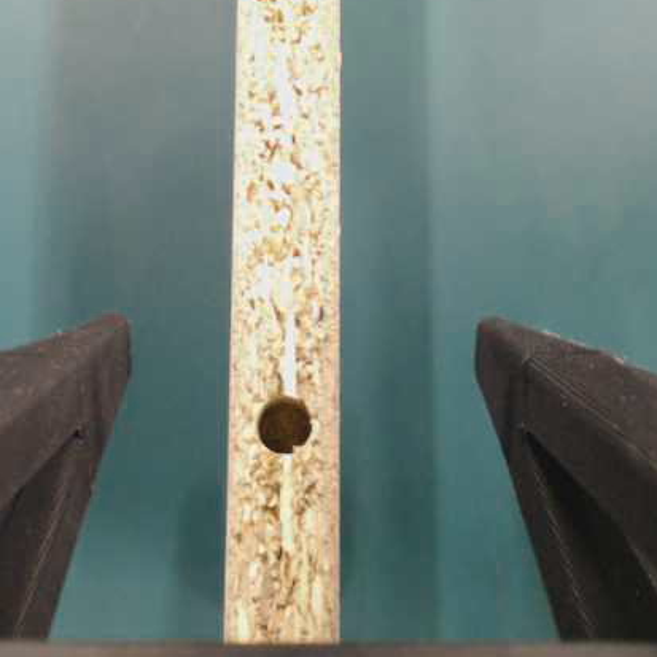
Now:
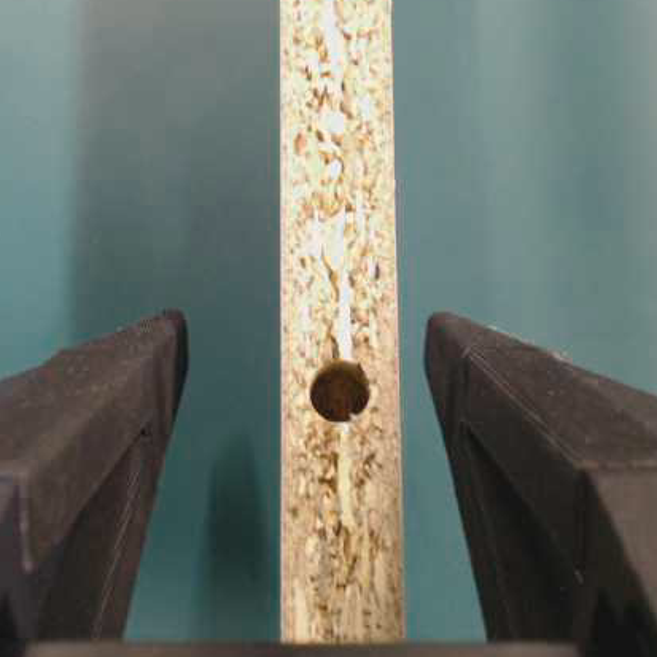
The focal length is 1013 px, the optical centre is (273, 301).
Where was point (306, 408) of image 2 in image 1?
[252, 440]
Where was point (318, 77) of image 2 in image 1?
[271, 129]
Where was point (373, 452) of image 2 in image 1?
[313, 482]
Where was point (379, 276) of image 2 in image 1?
[323, 317]
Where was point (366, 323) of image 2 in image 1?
[310, 361]
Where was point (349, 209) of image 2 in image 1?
[296, 254]
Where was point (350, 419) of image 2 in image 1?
[293, 451]
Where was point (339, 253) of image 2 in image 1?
[286, 296]
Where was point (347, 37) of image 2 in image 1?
[298, 92]
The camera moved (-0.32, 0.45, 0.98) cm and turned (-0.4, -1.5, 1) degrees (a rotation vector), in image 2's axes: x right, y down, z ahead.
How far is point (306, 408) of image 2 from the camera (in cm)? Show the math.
In image 1: (252, 440)
Lens distortion: small
Without the rotation = (252, 440) rotated by (0.4, 1.5, -1) degrees = (281, 433)
Disparity in x = 281 - 306 = -25 px
Pixels from centre = 281 - 273 = 8 px
Depth = (focal length × move right - pixels from centre × move ahead) / disparity = (1013 × (-0.32) - 8 × 0.98) / (-25) = (-324.16 - 7.84) / (-25) = -332 / (-25) = 13.3 cm
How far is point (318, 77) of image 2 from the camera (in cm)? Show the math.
In image 1: (271, 129)
Lens distortion: small
Without the rotation = (271, 129) rotated by (0.4, 1.5, -1) degrees = (294, 122)
Disparity in y = 122 - 77 = 45 px
Pixels from centre = 122 - 301 = -179 px
Depth = (focal length × move down - pixels from centre × move ahead) / disparity = (1013 × 0.45 - (-179) × 0.98) / 45 = (455.85 - (-175.42)) / 45 = 631.27 / 45 = 14.0 cm
